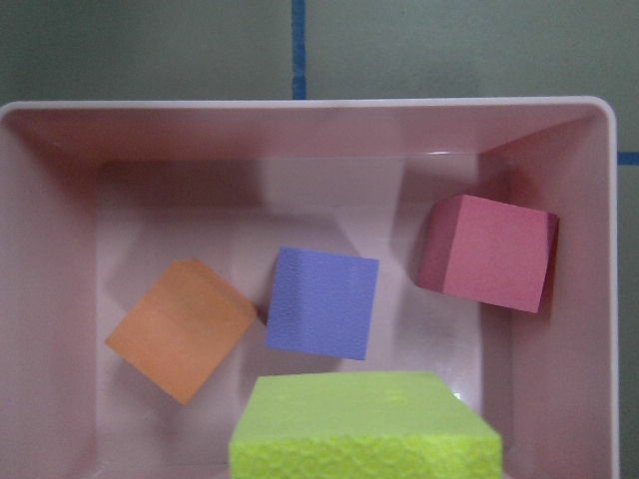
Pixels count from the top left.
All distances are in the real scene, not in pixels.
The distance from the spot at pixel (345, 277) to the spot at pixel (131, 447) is 203 mm.
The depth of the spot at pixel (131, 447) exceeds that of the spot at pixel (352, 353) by 53 mm.
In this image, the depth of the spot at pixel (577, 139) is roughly 274 mm.
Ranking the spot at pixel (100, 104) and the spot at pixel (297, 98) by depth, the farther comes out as the spot at pixel (297, 98).
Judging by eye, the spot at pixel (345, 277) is 281 mm from the camera.
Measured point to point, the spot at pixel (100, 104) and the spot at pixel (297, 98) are 147 mm apart.
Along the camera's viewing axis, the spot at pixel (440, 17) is 349 mm out.
